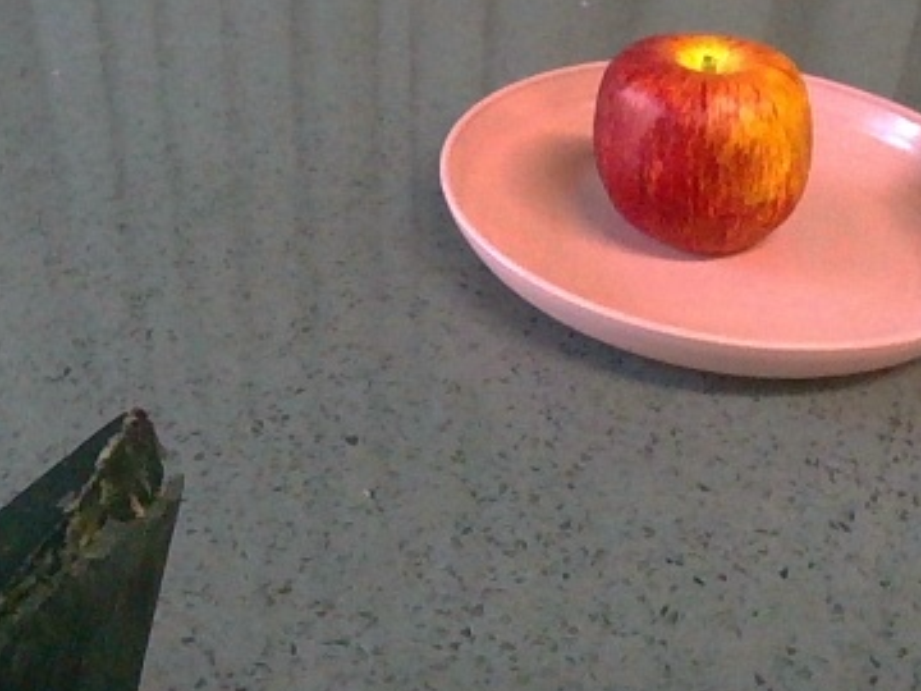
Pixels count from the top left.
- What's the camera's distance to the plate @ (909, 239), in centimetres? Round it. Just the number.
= 35
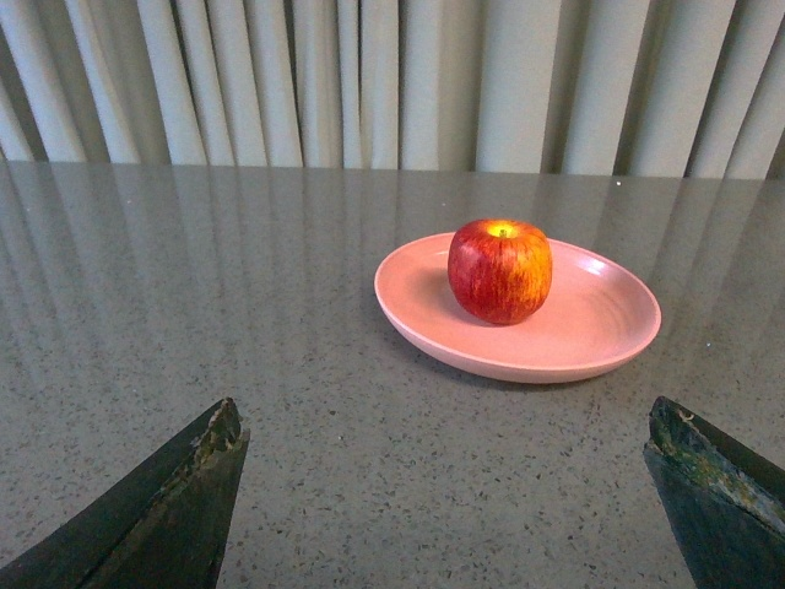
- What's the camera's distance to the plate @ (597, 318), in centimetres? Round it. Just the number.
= 35
